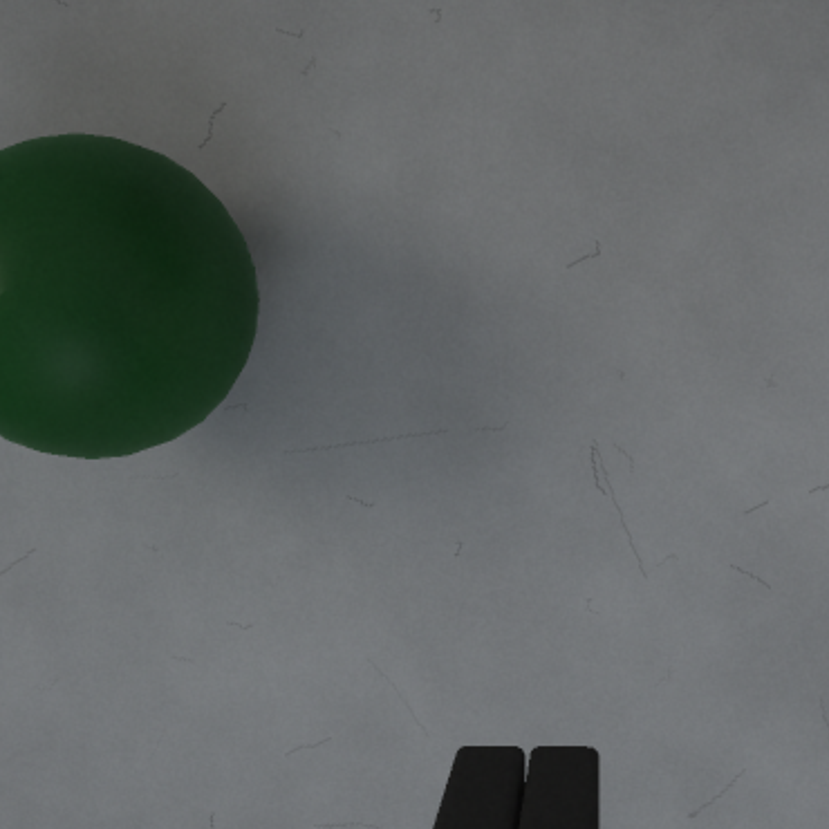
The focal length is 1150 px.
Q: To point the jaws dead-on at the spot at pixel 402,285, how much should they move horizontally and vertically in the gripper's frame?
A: Left: 3.0 centimeters; up: 7.1 centimeters.
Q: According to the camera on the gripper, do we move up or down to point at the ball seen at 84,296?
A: Up.
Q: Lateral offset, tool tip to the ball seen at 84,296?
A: Left: 7.0 centimeters.
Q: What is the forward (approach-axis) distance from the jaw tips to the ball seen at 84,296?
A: Approximately 2.5 centimeters.
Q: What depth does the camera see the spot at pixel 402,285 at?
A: Approximately 23.0 centimeters.
